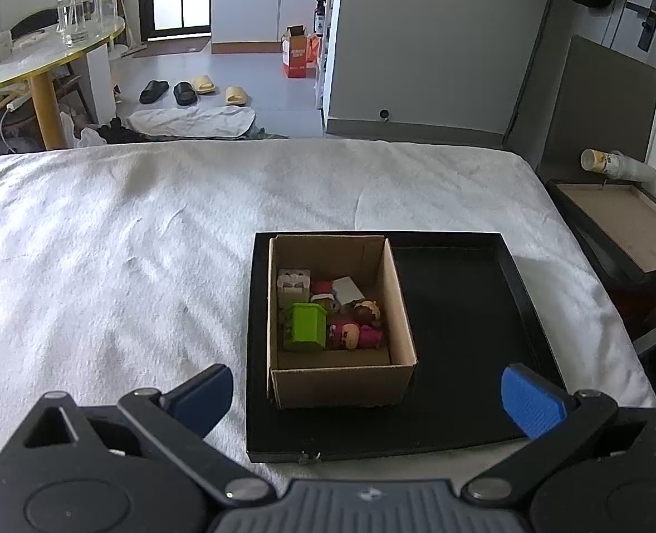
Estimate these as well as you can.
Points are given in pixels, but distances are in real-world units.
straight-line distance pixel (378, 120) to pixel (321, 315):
158.5 cm
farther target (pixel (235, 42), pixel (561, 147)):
pixel (235, 42)
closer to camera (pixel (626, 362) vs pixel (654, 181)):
pixel (626, 362)
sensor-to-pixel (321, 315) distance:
51.3 cm
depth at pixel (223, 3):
244.4 cm
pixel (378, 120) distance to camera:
188.5 cm
